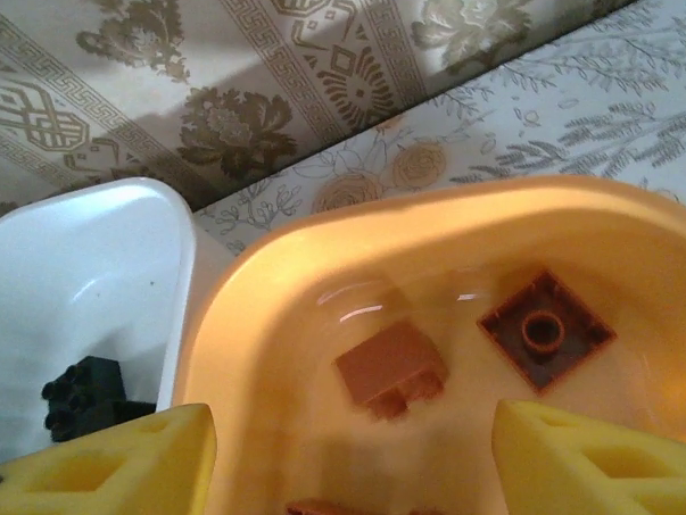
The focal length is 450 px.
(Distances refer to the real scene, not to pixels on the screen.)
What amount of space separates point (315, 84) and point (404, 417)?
168mm

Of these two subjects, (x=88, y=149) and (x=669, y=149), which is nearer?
(x=669, y=149)

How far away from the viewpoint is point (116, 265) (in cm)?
26.1

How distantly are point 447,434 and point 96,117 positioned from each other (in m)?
0.218

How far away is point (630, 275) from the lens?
132 mm

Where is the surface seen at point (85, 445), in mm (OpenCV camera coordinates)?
(-42, 31, 73)

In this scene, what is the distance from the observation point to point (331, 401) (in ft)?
0.613

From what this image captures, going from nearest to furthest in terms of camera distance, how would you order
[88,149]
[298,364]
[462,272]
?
[462,272] < [298,364] < [88,149]

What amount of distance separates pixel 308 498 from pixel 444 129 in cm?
17.9

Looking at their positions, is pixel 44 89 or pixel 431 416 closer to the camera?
pixel 431 416

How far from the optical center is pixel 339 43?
21.3cm

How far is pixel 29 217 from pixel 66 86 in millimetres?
70

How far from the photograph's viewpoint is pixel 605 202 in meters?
0.116

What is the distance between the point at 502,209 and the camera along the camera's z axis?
13.3cm

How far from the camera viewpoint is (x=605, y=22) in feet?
0.690

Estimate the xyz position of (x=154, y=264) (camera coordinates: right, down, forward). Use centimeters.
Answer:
(-10.8, 0.4, 25.5)

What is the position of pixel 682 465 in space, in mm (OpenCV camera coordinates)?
(49, 30, 63)

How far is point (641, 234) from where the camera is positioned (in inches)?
4.59

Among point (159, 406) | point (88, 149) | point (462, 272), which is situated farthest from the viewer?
point (88, 149)

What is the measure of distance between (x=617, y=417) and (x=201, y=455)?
13.6cm

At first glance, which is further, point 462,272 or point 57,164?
point 57,164

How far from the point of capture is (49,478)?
6.5 centimetres

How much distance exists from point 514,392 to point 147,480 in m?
0.136
